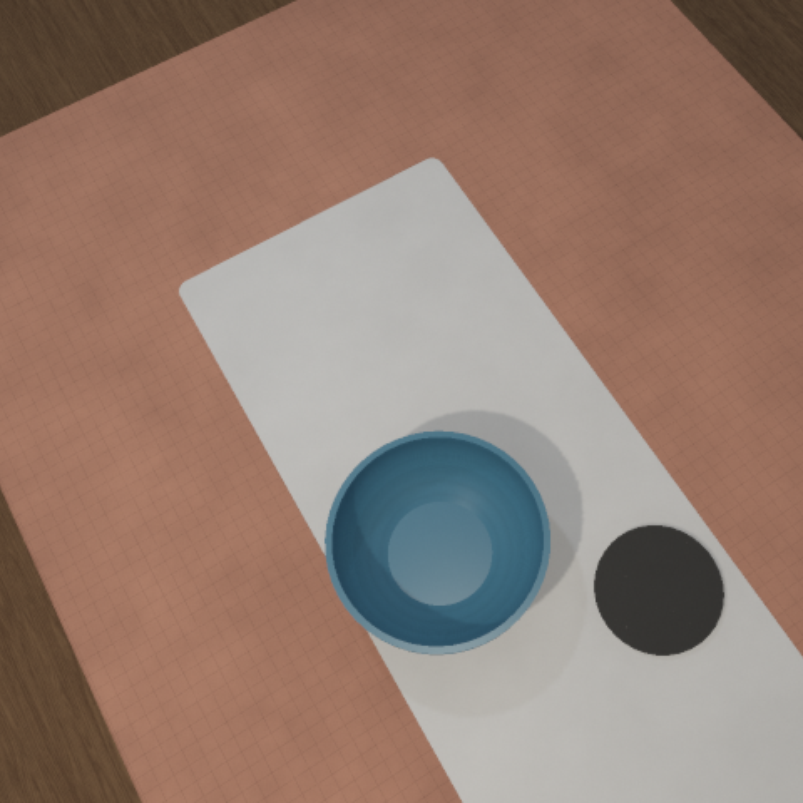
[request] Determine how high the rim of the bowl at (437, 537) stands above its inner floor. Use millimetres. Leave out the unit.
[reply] 46
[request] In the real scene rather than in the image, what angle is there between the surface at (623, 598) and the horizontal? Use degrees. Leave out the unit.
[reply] 0
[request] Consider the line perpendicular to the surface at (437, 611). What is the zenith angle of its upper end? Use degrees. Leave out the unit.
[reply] 30
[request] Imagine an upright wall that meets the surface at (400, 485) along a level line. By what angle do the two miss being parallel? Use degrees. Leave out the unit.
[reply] 48
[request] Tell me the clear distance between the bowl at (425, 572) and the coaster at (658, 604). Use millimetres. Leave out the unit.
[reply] 45
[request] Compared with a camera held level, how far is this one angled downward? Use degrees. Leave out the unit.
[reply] 68
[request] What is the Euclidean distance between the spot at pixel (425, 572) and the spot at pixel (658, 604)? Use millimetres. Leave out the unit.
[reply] 155
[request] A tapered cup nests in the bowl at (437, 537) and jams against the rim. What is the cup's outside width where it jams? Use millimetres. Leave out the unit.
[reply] 132
